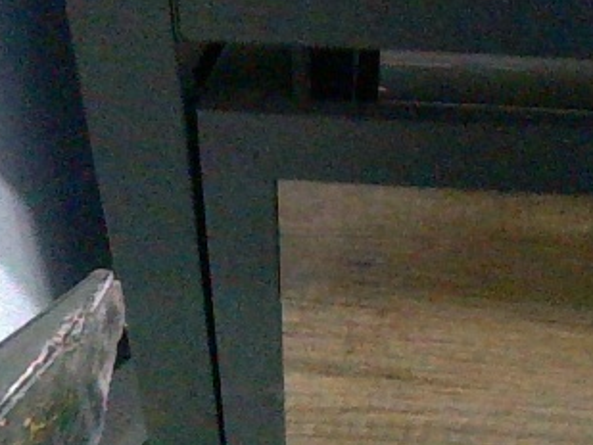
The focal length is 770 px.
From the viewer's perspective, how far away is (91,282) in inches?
3.76

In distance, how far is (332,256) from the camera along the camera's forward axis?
28.6cm

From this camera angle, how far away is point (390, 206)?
0.885ft

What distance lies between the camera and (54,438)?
88mm

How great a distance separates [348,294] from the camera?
11.70 inches

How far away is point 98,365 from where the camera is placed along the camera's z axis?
9.6 cm

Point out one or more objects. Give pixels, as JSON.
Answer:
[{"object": "black upright post", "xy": [141, 252]}]

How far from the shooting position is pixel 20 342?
0.278ft
